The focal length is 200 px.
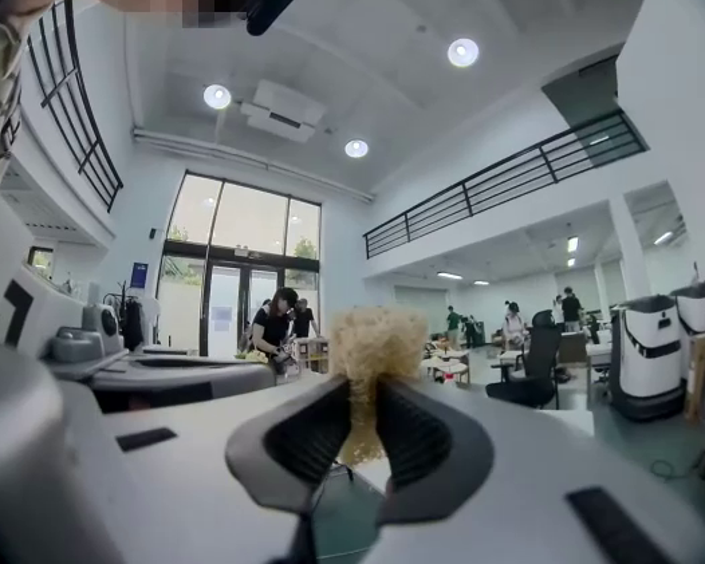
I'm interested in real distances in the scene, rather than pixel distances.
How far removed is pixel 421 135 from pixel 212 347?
6.424 m

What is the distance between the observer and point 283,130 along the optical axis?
3.518 m

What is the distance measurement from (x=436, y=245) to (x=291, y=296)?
2934 mm

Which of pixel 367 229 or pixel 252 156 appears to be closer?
pixel 252 156

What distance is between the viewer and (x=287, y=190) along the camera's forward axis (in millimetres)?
4752

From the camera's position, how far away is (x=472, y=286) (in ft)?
19.111

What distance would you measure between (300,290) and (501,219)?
14.330 feet

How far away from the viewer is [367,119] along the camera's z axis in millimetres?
3745

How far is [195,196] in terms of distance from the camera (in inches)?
141.74

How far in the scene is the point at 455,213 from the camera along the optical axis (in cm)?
346.5

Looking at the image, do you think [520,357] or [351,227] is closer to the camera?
[520,357]

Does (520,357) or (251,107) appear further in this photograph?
(251,107)

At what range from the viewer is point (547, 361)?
122.0cm

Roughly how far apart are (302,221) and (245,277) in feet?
6.481

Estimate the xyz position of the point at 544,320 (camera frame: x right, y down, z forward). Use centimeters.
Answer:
(179.9, 39.0, 142.8)

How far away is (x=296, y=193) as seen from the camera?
488.2 cm

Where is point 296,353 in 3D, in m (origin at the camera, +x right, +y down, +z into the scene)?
(-0.915, 1.163, 3.194)

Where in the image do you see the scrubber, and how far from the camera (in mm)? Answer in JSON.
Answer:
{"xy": [371, 339], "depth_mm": 100}
